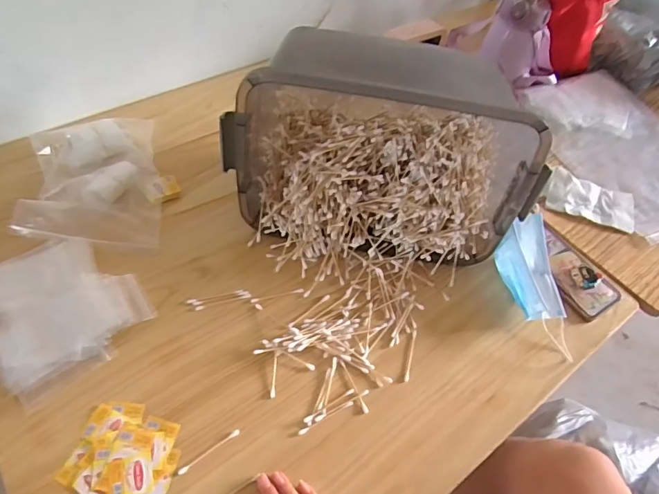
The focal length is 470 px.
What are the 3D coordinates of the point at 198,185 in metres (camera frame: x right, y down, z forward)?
(-0.204, -0.096, 0.733)

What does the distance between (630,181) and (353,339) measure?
61.4cm

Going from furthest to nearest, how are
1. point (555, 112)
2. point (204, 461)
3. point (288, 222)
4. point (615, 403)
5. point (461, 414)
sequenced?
1. point (615, 403)
2. point (555, 112)
3. point (288, 222)
4. point (461, 414)
5. point (204, 461)

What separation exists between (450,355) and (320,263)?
210 mm

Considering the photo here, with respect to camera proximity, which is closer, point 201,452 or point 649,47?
point 201,452

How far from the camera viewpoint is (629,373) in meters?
1.205

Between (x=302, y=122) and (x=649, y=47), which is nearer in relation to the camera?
(x=302, y=122)

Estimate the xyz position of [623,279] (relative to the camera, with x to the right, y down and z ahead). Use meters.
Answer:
(0.449, 0.049, 0.721)

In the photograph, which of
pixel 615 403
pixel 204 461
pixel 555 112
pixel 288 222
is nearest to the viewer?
pixel 204 461

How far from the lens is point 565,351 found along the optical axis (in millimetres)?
622

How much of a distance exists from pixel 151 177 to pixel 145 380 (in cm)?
30.5

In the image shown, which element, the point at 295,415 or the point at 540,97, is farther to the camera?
the point at 540,97

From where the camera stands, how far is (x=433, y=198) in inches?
24.69

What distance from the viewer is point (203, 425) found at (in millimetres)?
526

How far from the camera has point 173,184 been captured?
71.9 centimetres

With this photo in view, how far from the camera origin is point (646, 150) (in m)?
0.937

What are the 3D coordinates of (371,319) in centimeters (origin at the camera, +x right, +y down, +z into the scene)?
(5.5, 9.7, 62.5)

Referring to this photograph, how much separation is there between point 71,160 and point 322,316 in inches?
16.83

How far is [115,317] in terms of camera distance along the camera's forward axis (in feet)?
1.892

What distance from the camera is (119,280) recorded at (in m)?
0.599

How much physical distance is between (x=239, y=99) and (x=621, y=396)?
119.8 centimetres

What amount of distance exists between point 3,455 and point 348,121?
0.579m

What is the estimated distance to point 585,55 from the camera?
1.025 metres
